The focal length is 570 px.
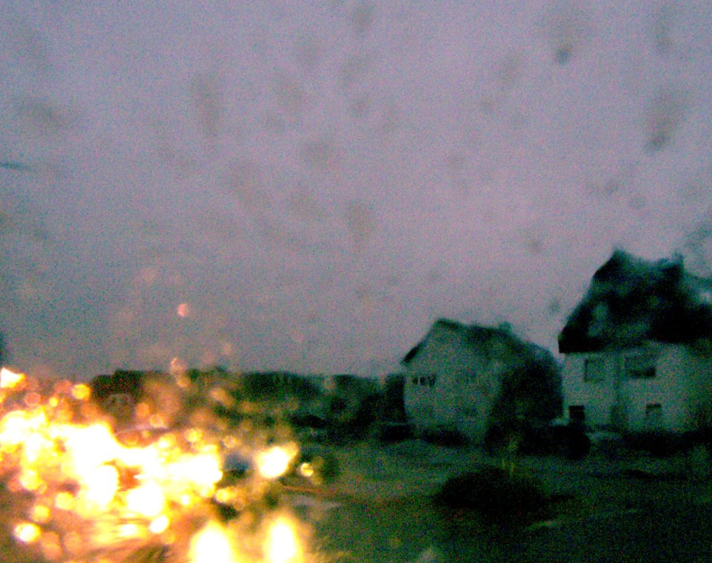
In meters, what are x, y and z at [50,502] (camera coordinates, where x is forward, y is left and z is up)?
(12.50, 6.60, -4.82)

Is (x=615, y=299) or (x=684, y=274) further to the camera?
(x=684, y=274)

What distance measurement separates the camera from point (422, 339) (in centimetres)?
4847

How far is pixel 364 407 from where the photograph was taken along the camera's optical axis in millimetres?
73197

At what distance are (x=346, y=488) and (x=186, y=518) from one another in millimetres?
4209

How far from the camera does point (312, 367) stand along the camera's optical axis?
3448cm

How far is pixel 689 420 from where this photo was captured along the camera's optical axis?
101 ft

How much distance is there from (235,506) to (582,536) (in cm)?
643

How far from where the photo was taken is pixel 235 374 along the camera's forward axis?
254 feet

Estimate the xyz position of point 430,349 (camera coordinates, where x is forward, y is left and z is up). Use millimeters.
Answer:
(48928, -6644, -5864)

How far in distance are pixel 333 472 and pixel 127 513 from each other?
5.11 meters

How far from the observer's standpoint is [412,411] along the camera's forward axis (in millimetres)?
48747

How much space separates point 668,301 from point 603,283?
15.9 ft

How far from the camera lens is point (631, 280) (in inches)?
1386

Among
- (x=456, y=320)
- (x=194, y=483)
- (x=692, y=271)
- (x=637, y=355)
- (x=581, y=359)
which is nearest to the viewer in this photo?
(x=194, y=483)

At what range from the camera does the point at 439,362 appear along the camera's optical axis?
156 feet

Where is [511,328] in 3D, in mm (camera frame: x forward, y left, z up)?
(50681, -14172, -4176)

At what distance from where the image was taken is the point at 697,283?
3968 cm

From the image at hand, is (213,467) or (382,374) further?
(382,374)

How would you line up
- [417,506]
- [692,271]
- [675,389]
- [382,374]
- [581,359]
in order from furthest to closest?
[382,374], [692,271], [581,359], [675,389], [417,506]

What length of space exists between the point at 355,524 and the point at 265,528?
56.7 inches

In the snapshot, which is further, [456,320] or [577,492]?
[456,320]

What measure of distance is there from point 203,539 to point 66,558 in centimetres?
191
